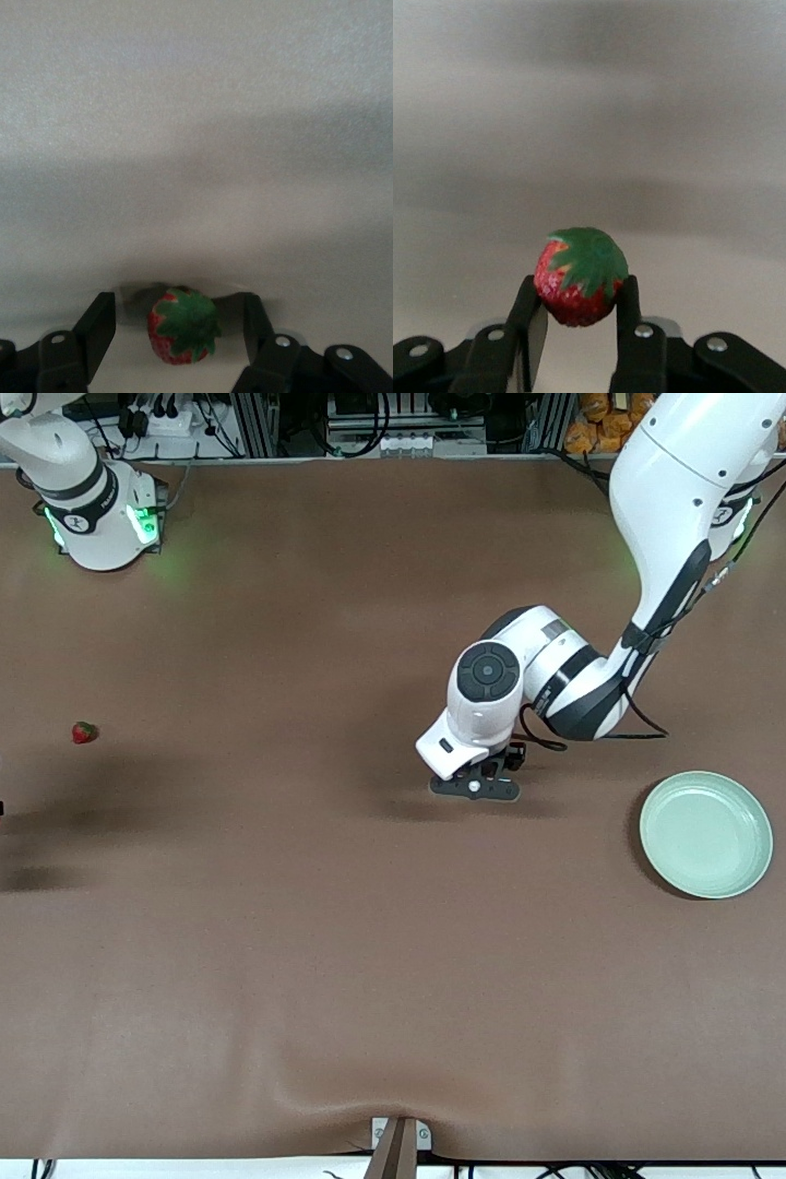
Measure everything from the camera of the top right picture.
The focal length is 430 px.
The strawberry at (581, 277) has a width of 0.03 meters.
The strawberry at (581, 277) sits 0.14 meters from the camera.
